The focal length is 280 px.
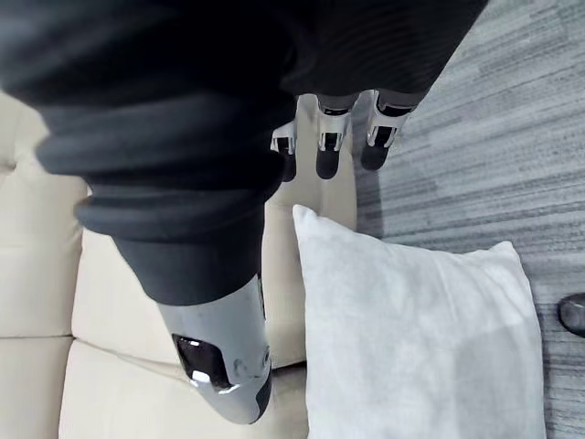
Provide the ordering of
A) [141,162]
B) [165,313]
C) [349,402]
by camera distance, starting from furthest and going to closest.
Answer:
[349,402]
[165,313]
[141,162]

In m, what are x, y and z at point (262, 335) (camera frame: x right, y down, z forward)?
(-0.007, 0.031, 0.082)

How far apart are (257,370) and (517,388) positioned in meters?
0.490

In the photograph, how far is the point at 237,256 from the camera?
6.4 cm

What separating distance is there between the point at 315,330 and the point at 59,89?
312mm

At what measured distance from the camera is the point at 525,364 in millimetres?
405

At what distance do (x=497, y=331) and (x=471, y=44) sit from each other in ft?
1.963

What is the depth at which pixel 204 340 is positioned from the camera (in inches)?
2.75

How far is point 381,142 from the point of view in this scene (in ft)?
0.521

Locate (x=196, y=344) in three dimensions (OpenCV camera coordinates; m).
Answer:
(-0.023, 0.029, 0.071)

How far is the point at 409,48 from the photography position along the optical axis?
6.4 cm

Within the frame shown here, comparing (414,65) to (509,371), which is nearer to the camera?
(414,65)

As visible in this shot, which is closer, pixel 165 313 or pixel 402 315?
pixel 165 313

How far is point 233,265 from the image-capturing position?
6.5 centimetres

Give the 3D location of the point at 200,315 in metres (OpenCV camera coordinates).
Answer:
(-0.021, 0.021, 0.067)

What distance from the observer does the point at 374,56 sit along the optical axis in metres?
0.065

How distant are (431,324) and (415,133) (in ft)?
1.437

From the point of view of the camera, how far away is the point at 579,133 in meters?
0.454

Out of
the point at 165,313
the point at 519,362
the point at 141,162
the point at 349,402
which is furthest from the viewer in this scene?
the point at 519,362

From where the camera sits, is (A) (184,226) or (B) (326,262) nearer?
(A) (184,226)

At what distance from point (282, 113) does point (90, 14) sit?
1.39 inches

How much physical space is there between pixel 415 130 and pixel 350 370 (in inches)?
21.56

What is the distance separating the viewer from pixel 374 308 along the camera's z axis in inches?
13.37
